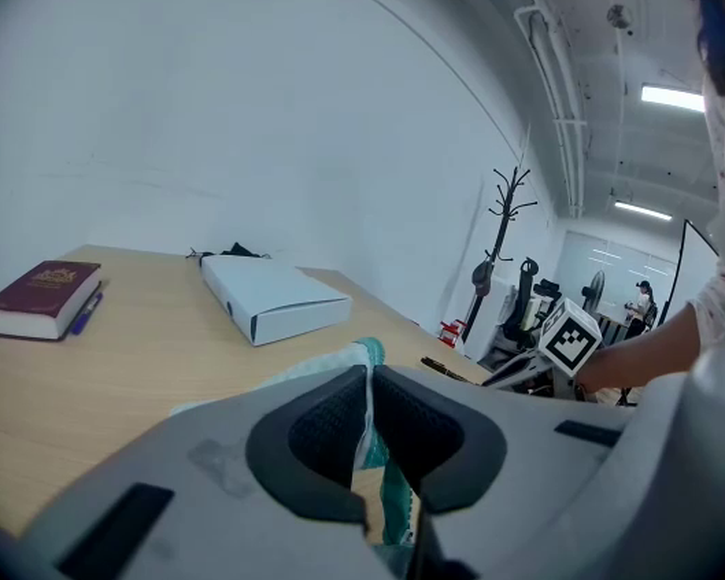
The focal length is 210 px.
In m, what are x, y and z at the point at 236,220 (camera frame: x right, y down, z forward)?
(-0.444, -0.236, 0.633)

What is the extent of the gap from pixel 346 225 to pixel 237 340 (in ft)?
2.25

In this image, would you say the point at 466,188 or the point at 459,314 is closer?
the point at 466,188

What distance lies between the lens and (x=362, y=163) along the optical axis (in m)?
0.79

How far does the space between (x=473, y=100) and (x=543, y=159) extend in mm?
2046

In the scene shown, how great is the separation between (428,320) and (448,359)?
1148mm

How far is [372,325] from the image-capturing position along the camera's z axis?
50.9 centimetres

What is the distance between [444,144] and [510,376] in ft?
4.08

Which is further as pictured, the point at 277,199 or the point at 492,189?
the point at 492,189

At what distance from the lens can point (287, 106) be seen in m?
0.54

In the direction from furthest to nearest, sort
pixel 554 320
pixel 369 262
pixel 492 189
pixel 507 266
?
pixel 507 266 > pixel 492 189 > pixel 369 262 > pixel 554 320

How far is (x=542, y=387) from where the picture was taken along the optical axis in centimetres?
23.6

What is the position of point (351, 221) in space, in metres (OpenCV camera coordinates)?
(-0.049, -0.304, 0.883)

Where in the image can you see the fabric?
(367, 387)

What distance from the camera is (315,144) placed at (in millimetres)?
661

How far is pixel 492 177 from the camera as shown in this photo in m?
1.37

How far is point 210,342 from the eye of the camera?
289mm

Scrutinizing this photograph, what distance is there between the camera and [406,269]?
1.20m
